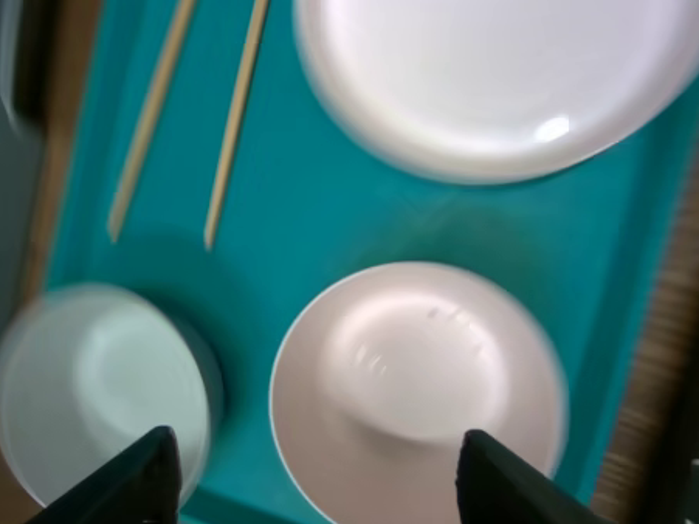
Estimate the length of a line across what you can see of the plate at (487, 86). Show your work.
Physical span ≈ 16.1 cm
Edge pixels: (315, 89), (682, 89)
Apparent span = 682 − 315 = 367 px
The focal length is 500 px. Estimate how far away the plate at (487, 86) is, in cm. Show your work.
Depth = focal length × physical span / apparent span = 500 × 16.1 / 367 = 21.9 cm
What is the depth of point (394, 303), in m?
0.247
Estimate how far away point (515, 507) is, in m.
0.068
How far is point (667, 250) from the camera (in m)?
0.229
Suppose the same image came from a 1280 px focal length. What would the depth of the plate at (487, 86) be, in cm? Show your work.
Depth = focal length × physical span / apparent span = 1280 × 16.1 / 367 = 56.2 cm
